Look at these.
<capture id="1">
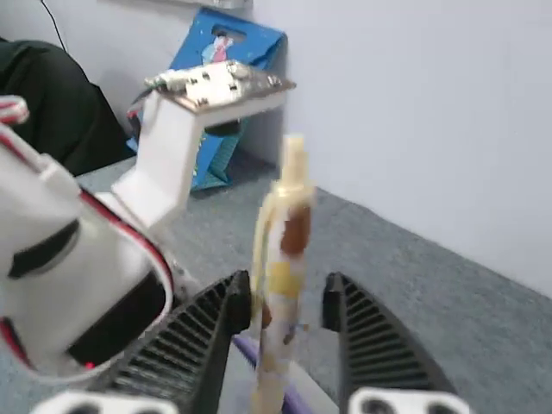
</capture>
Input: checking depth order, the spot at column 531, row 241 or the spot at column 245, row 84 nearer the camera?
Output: spot at column 245, row 84
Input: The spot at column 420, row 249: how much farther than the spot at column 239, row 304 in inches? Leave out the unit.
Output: 15.3
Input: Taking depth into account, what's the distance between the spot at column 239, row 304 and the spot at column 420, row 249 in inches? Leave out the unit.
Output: 17.0
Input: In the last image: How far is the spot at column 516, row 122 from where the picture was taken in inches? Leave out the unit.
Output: 15.5
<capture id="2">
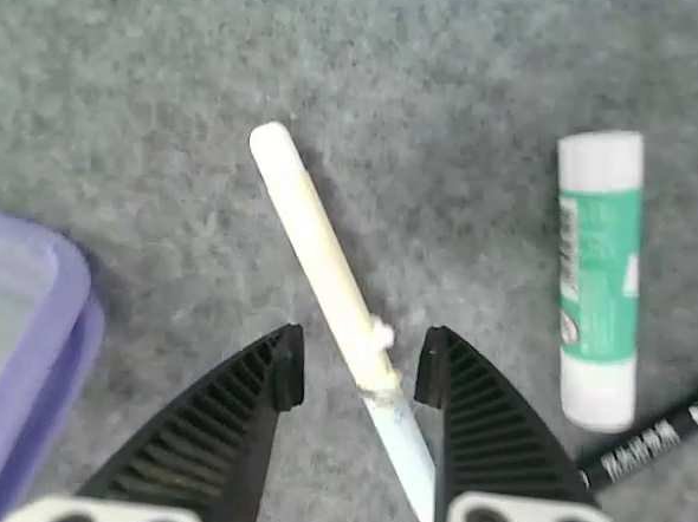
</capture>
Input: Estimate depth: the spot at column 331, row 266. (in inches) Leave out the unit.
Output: 5.9
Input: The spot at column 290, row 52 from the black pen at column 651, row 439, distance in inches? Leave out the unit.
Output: 6.4
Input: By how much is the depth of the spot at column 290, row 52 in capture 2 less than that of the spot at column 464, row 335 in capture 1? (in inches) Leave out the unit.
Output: 9.9
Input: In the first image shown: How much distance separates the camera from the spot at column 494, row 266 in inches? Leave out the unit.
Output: 18.6
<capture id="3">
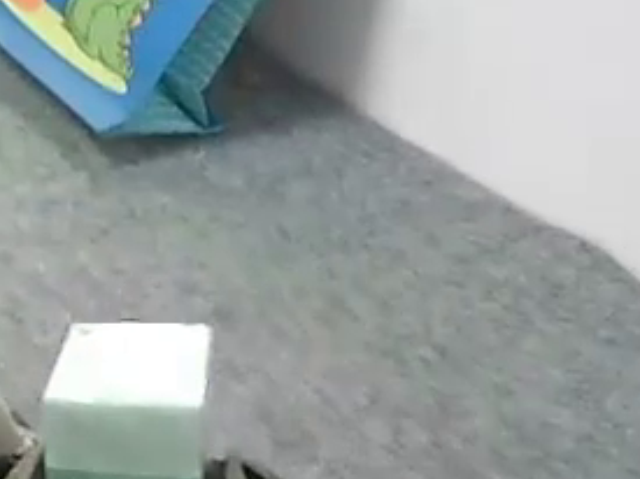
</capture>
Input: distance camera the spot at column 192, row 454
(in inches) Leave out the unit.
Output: 4.4
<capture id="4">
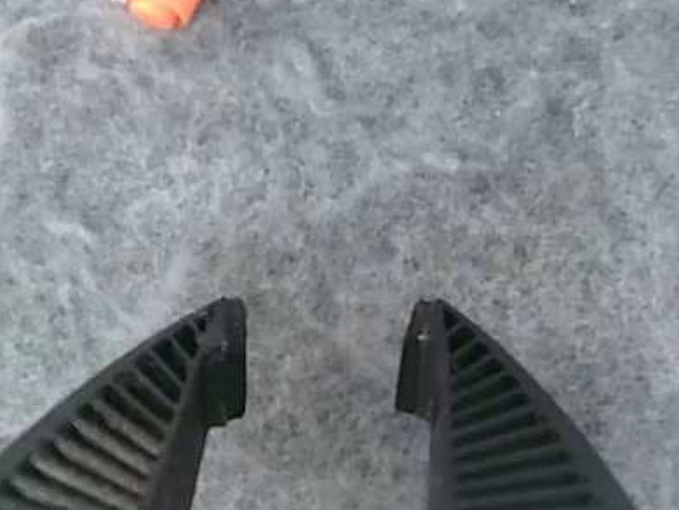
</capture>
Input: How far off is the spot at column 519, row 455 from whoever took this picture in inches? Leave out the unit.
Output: 3.8
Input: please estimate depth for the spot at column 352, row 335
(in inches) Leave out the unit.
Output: 5.4
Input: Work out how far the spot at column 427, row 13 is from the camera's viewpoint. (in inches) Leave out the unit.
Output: 5.5
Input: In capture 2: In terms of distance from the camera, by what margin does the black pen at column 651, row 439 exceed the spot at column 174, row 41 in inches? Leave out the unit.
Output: 1.2
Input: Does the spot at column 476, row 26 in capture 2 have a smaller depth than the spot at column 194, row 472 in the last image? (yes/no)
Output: no
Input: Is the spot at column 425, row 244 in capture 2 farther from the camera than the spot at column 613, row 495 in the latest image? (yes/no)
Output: yes
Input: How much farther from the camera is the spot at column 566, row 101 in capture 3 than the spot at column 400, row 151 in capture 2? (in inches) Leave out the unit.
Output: 15.2
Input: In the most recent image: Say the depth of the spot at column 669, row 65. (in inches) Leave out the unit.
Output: 5.6
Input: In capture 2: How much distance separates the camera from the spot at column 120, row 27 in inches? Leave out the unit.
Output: 5.6
